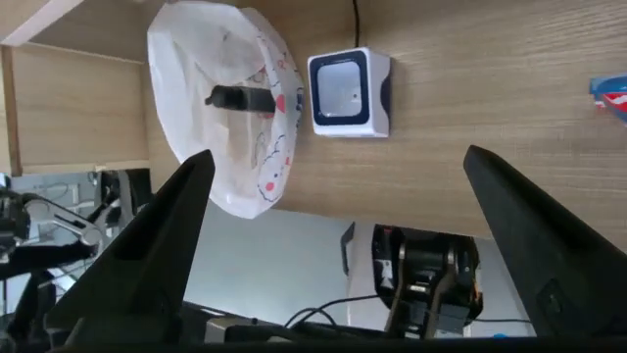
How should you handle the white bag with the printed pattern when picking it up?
Pinch its rim gently so it doesn't tear.
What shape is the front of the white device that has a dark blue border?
Square with rounded corners
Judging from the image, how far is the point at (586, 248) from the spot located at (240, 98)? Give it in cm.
45.3
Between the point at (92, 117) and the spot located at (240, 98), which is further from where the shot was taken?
point at (92, 117)
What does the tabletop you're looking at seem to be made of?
It seems to be made of wood, or something with a wood-grain finish.
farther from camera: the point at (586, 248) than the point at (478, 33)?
Nope
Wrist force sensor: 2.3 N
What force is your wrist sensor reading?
2.3 N
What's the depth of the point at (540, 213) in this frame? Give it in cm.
9.0
